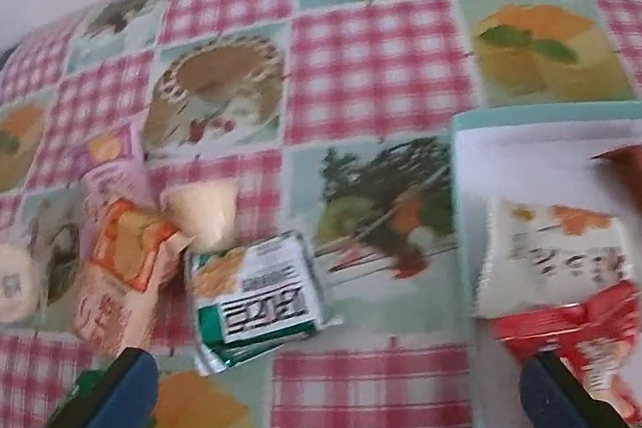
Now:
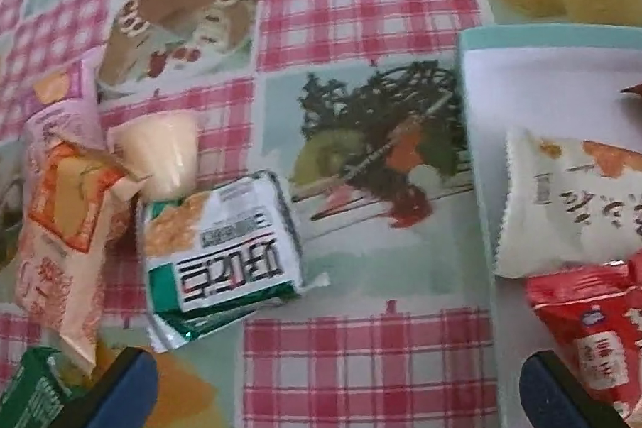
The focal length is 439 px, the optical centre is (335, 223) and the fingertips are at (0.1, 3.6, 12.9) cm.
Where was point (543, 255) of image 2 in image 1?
[515, 300]
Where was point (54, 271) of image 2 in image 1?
[113, 306]
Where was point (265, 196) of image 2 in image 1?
[294, 252]
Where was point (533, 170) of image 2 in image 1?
[509, 231]
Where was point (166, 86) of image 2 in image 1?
[205, 152]
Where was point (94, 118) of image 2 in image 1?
[143, 177]
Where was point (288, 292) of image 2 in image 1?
[311, 329]
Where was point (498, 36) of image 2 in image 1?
[485, 118]
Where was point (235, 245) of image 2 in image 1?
[269, 291]
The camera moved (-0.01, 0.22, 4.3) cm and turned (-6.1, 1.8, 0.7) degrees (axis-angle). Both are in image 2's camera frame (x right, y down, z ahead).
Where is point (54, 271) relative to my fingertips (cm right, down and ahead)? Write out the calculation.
Match in image 1: (113, 306)
Lens distortion: too large to triangulate
Estimated depth ≈ 15.8 cm
Right of the camera ≈ -12.0 cm
Down from the camera ≈ 2.0 cm
From the fingertips = (right, down, depth) - fingertips = (-12.0, 2.0, 15.8) - (0.1, 3.6, 12.9) = (-12.1, -1.6, 2.9) cm
Between the fingers? no
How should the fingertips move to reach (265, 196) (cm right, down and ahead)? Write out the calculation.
Match in image 1: (294, 252)
Lens distortion: small
Without the rotation = (294, 252) rotated by (6.1, -1.8, -0.7) degrees = (280, 206)
Shift in x = 280 - 265 = 15 px
Pixels from centre = 280 - 335 = -55 px
Depth = (focal length · move right - pixels from centre · move ahead) / shift = (439 · (-0.01) - (-55) · 4.3) / 15 = (-4.39 - (-236.5)) / 15 = 232.11 / 15 = 15.5 cm
Right of the camera = (x - centre x) · depth / focal length = (265 - 335) · 15.5 / 439 = -2.5 cm
Down from the camera = (y - centre y) · depth / focal length = (196 - 223) · 15.5 / 439 = -1.0 cm
From the fingertips = (right, down, depth) - fingertips = (-2.5, -1.0, 15.5) - (0.1, 3.6, 12.9) = (-2.6, -4.6, 2.6) cm
Between the fingers? no
